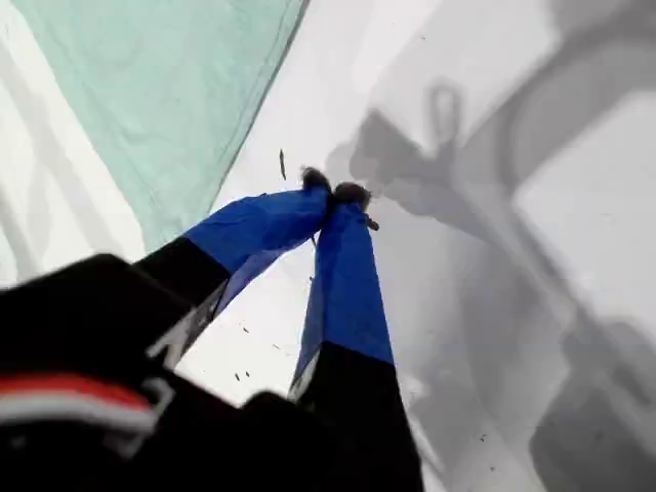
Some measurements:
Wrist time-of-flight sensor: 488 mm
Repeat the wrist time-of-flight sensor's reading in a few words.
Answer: 488 mm
Are the camera and the spot at (155, 92) separated by more than 63 cm?
Answer: no
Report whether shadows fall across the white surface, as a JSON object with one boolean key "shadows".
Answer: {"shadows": true}
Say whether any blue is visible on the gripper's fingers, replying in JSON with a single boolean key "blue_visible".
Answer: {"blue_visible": true}
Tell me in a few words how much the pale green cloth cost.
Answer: Can't tell from the photo.
